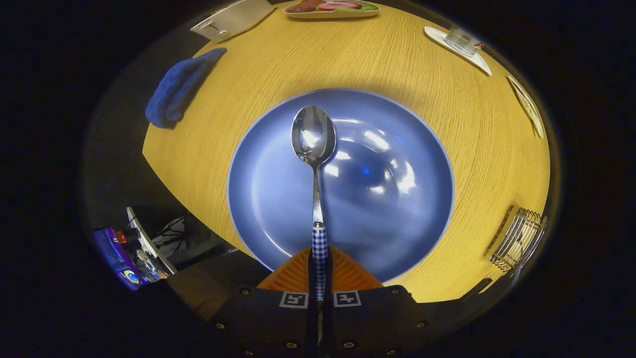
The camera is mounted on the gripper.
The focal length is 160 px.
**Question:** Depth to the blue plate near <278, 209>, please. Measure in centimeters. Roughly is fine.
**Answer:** 16 centimeters.

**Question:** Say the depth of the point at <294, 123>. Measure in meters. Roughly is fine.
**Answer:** 0.13 meters.

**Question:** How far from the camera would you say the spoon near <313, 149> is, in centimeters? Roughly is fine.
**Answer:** 14 centimeters.

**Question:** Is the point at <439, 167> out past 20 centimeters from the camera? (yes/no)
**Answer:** No.

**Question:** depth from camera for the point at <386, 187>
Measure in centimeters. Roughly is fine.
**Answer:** 14 centimeters.

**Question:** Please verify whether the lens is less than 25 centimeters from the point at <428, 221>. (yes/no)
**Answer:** Yes.

